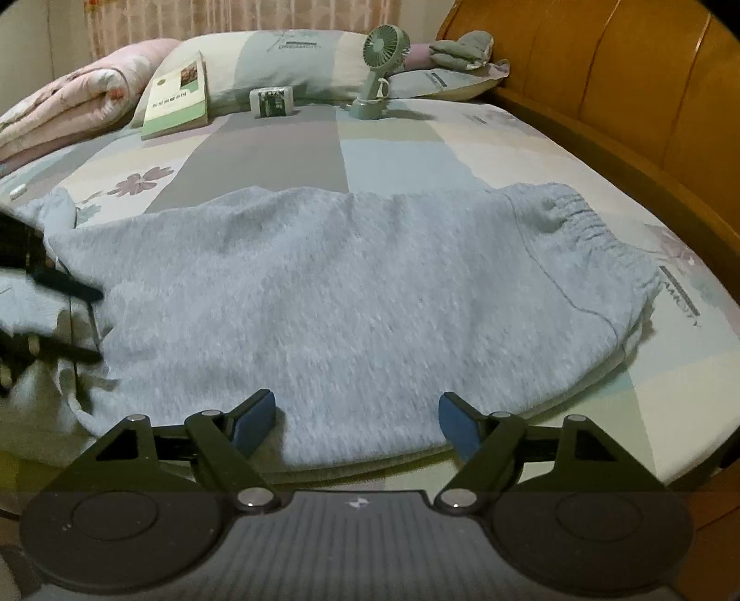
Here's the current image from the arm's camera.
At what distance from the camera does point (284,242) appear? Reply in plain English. In camera coordinates, point (284,242) has a depth of 244 mm.
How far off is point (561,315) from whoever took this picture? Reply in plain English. In this image, the depth of point (561,315) is roughly 196 mm.
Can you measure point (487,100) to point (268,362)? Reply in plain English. The direct distance between point (487,100) and point (268,362) works out to 1056 mm.
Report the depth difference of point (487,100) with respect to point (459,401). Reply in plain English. From the camera, point (487,100) is more distant than point (459,401) by 731 mm.
